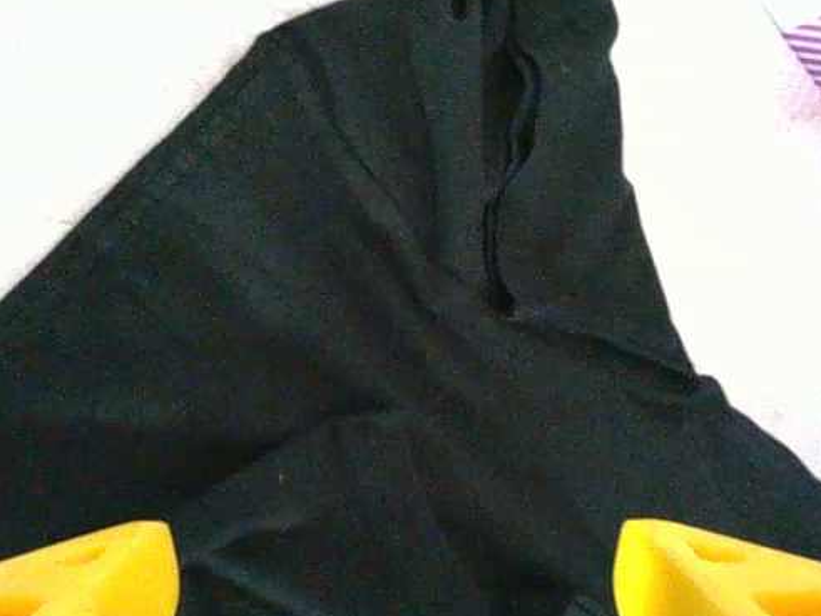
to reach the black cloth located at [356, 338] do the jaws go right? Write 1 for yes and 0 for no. 0
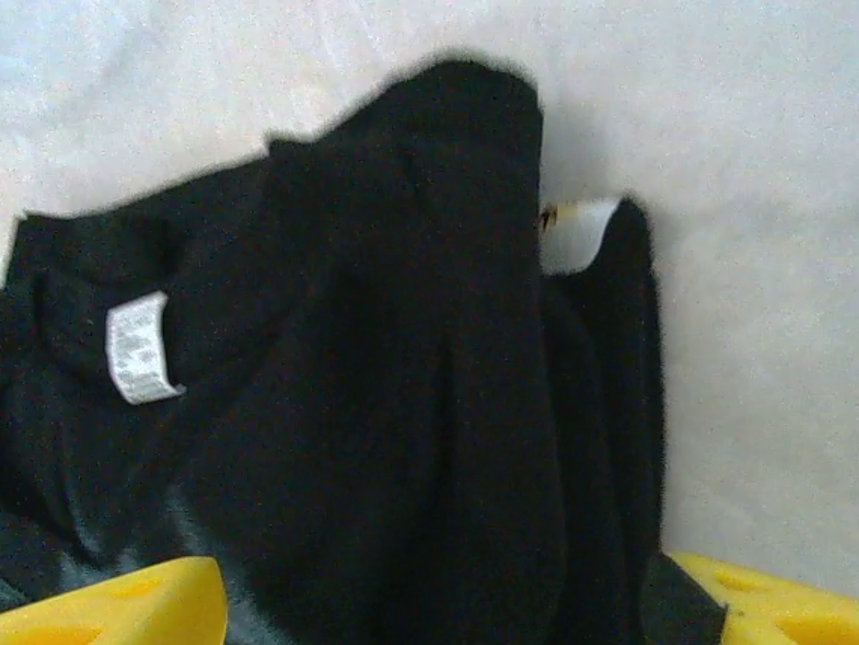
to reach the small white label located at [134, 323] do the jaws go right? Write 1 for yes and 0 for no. 0
